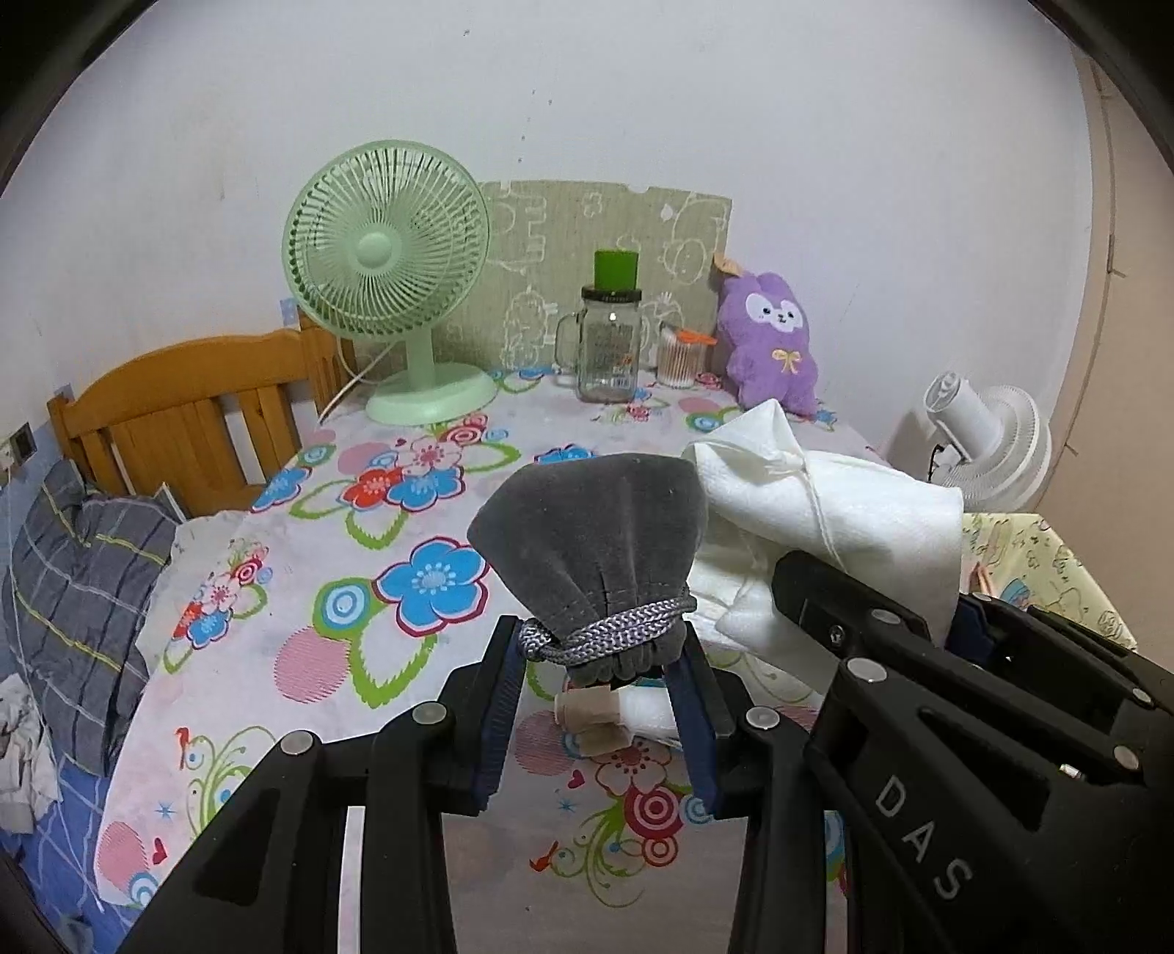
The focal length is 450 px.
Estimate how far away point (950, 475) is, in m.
0.640
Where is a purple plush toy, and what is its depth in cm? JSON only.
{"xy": [760, 319], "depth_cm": 53.4}
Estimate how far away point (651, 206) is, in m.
0.521
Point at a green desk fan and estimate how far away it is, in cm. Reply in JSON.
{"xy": [385, 246], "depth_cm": 32.9}
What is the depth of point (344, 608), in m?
0.270
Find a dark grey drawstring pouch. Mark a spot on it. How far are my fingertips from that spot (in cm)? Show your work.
Where the fingertips would meet: pixel (590, 630), depth ≈ 13.1 cm
Dark grey drawstring pouch: pixel (596, 541), depth ≈ 9.8 cm
Ahead = object depth − fingertip depth = 9.8 − 13.1 = -3.3 cm
Right of the fingertips ≈ 0.1 cm
Down from the fingertips ≈ -2.8 cm
Straight-line distance = √(ahead² + right² + down²) = √((-3.3)² + 0.1² + (-2.8)²) = 4.3 cm
